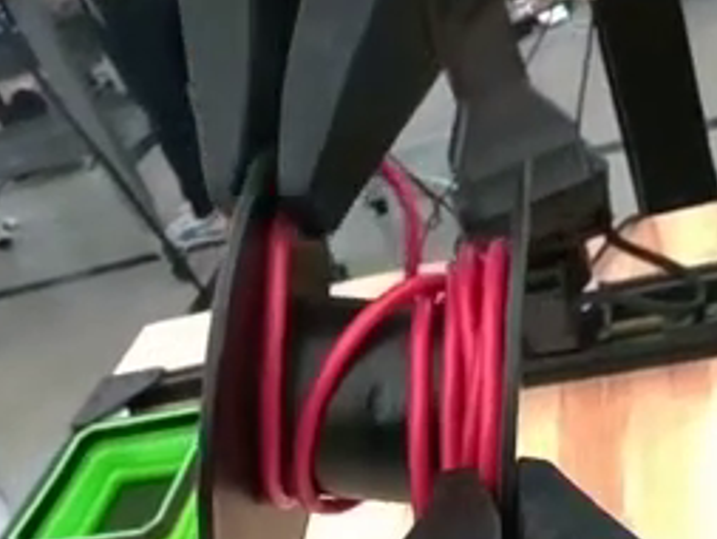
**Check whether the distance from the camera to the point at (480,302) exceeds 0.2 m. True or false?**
False

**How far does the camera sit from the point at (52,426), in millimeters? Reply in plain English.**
The point at (52,426) has a depth from the camera of 2326 mm.

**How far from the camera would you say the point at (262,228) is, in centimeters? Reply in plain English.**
The camera is separated from the point at (262,228) by 11.4 cm.

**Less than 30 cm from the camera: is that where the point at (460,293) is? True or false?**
True

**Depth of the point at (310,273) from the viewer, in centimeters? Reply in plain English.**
The point at (310,273) lies at roughly 12.3 cm from the camera.

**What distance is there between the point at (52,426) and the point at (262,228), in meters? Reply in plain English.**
distance from the point at (52,426) to the point at (262,228) is roughly 2.370 m

